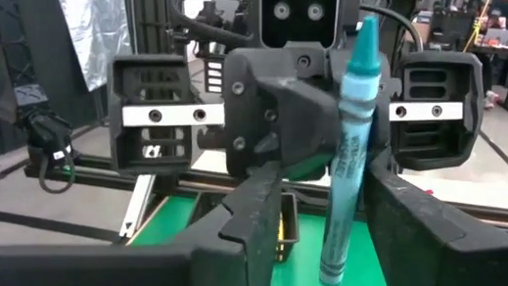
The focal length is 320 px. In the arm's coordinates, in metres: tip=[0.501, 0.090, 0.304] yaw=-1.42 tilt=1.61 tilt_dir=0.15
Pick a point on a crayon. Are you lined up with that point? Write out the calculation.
Crayon: pixel (348, 148)
Where the gripper would land if it went straight down: (328, 180)
Gap right in the image ≈ 0.003 m
Gap up in the image ≈ -0.014 m, after correcting for the viewing angle (in raw pixels, the point is above the landing spot)
Image right, in the arm's axes = (cos(yaw), sin(yaw)) = (cos(-1.42), sin(-1.42)) = (0.150, -0.989)
Image up, in the arm's axes = (-sin(yaw), cos(yaw)) = (0.989, 0.150)
Move = gap right * image right + gap up * image up = 0.003 * (0.150, -0.989) + (-0.014) * (0.989, 0.150) = (-0.013, -0.005) m
New position = tip + move = (0.501, 0.090) + (-0.013, -0.005) = (0.488, 0.085) m
Distance to move = sqrt((-0.013)^2 + (-0.005)^2) = 0.014 m
Lined up (within 0.02 m)? 0.014 < 0.02, so yes
